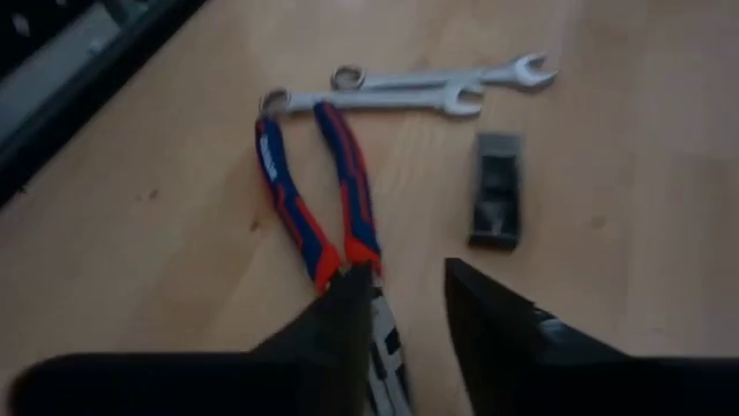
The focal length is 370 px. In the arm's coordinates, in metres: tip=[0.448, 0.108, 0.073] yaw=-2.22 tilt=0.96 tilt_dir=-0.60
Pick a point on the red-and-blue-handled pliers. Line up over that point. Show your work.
Red-and-blue-handled pliers: at (386, 376)
Where the gripper would land: (407, 342)
Offset right in the image: about -0.010 m
Offset up in the image: about -0.015 m
Image right, in the arm's axes = (cos(yaw), sin(yaw)) = (cos(-2.22), sin(-2.22)) = (-0.605, -0.797)
Image up, in the arm's axes = (-sin(yaw), cos(yaw)) = (0.797, -0.605)
Move = offset right * image right + offset up * image up = -0.010 * (-0.605, -0.797) + (-0.015) * (0.797, -0.605) = (-0.006, 0.017) m
New position = tip + move = (0.448, 0.108) + (-0.006, 0.017) = (0.442, 0.125) m
Distance to move = sqrt((-0.006)^2 + 0.017^2) = 0.018 m
Lined up to begin with (within 0.02 m)? 0.018 < 0.02, so yes
